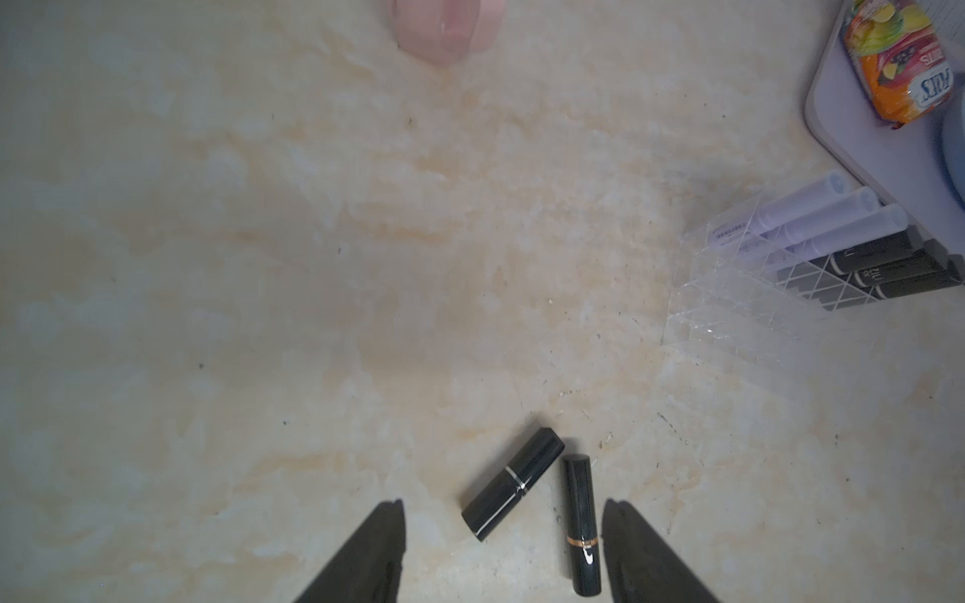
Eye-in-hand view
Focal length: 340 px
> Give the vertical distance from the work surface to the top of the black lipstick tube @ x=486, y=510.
1.6cm
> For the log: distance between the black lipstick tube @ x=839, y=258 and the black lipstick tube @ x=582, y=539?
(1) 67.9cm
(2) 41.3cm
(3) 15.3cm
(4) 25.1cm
(4)
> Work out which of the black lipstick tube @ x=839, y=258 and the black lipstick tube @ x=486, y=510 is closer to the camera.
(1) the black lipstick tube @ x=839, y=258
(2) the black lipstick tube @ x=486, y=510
(2)
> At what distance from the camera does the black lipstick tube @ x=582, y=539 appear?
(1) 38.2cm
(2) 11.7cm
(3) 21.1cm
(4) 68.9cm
(3)
